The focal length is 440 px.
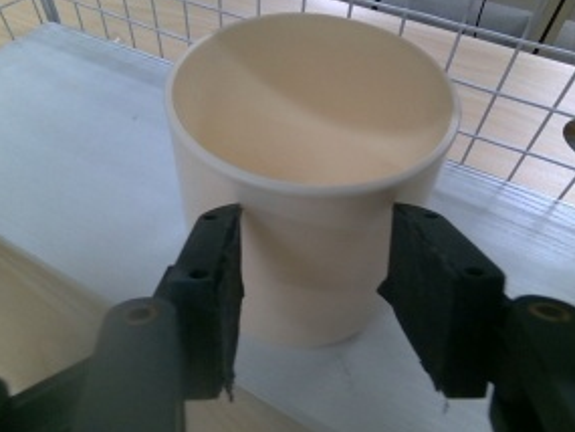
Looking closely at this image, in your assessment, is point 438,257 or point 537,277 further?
point 537,277

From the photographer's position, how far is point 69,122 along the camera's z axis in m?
0.248

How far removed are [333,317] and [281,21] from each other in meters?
0.110

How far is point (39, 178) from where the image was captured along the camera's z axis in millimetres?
219

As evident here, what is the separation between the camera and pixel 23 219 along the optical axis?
203 mm

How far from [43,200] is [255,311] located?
0.130 m

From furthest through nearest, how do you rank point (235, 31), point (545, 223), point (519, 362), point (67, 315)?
point (545, 223) → point (67, 315) → point (235, 31) → point (519, 362)

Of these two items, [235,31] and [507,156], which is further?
[507,156]

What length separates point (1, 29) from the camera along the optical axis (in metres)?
0.342

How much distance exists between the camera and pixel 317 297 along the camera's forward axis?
0.129 metres

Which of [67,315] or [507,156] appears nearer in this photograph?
[67,315]

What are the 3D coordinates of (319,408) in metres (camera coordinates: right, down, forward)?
(0.011, 0.068, 0.155)

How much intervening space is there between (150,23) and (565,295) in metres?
0.336

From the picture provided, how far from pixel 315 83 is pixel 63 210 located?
132mm

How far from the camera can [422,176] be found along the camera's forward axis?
0.327ft

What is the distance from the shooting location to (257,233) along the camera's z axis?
105 millimetres

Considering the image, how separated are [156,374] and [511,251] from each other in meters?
0.190

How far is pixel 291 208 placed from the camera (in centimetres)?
9.4

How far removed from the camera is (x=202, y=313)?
0.231 feet

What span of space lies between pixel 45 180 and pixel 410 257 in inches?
7.82

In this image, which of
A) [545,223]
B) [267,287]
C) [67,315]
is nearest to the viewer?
[267,287]

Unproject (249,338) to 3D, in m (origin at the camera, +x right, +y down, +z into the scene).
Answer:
(-0.015, 0.047, 0.170)

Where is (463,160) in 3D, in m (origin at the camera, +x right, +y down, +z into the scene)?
(0.095, -0.030, 0.239)
